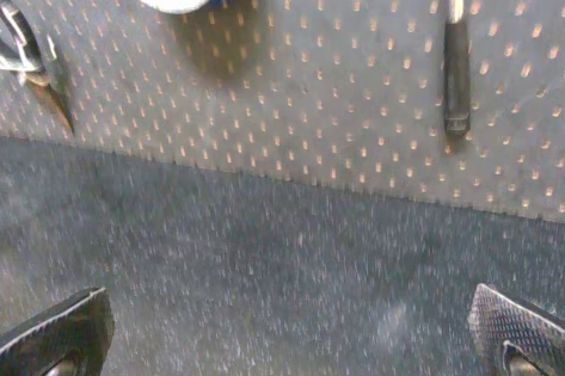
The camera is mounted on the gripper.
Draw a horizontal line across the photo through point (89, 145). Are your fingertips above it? No.
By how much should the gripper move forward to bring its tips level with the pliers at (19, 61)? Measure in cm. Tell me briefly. 30.5 centimetres more.
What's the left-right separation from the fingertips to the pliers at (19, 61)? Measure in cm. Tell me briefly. Close to 27.0 centimetres left.
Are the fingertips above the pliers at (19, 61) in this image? No.
